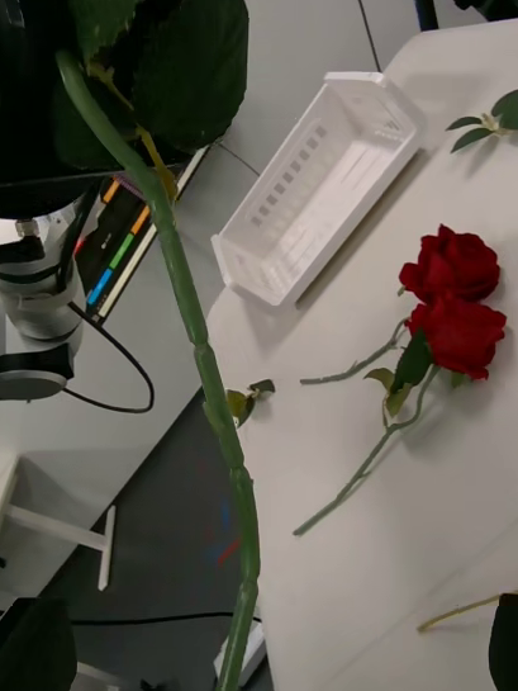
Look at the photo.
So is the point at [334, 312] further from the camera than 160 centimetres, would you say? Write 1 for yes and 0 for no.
0
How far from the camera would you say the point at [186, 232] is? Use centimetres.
About 239.5 centimetres from the camera.
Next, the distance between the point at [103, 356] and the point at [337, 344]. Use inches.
About 88.2 inches apart.
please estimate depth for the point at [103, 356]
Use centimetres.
Maybe 269.9 centimetres.
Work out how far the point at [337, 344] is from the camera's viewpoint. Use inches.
Its depth is about 26.3 inches.
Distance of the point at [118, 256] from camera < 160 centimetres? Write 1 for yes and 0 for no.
0
